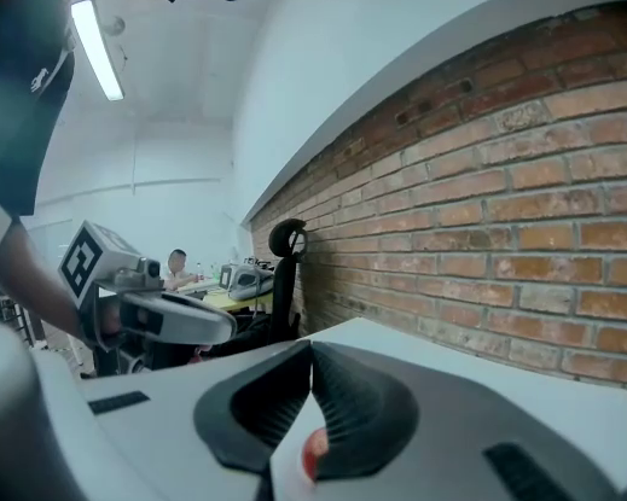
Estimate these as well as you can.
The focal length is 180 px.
### If you measured from the camera, would point [315, 165] or point [267, 287] be closer? Tell me briefly.
Comparing point [315, 165] with point [267, 287], the nearer to the camera is point [315, 165].

### If you measured from the camera, would point [358, 129] or point [270, 184] be closer? Tell me briefly.
Comparing point [358, 129] with point [270, 184], the nearer to the camera is point [358, 129].

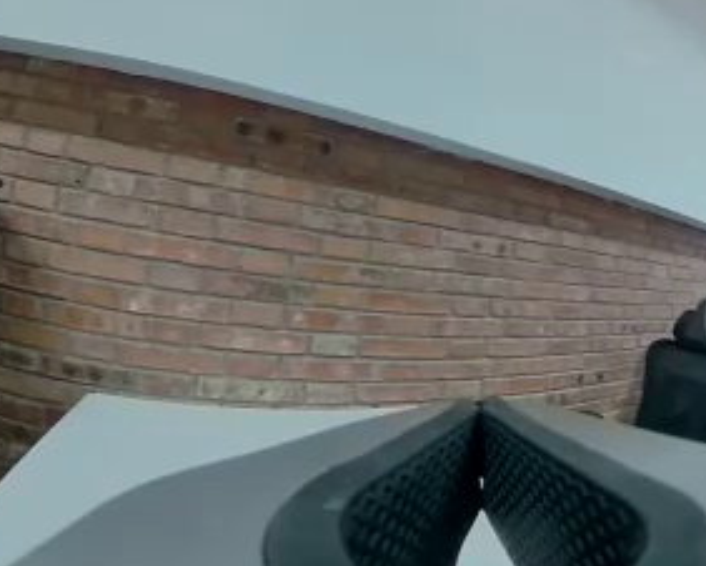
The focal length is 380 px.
### If you measured from the camera, would point [269, 78] or point [331, 171] be closer? Tell me briefly.
Comparing point [269, 78] with point [331, 171], the nearer to the camera is point [269, 78].

### If you measured from the camera, would point [221, 196] or point [689, 96] be closer? Tell me briefly.
Comparing point [221, 196] with point [689, 96], the nearer to the camera is point [221, 196].

